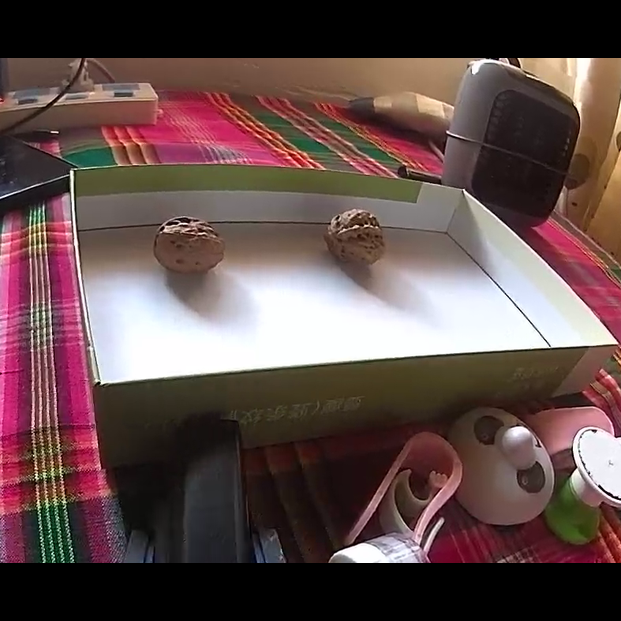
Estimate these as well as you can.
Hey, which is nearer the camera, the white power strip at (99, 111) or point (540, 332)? point (540, 332)
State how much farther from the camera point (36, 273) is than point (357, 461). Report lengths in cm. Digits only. 3.6
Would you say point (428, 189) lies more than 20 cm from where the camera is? yes
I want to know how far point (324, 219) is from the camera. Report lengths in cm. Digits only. 28.5
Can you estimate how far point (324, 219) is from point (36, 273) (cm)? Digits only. 16.2
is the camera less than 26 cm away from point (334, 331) yes
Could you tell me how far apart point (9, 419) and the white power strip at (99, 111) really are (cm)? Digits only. 32.6
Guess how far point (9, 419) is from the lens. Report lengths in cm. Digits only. 13.2
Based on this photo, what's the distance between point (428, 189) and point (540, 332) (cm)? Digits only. 11.1
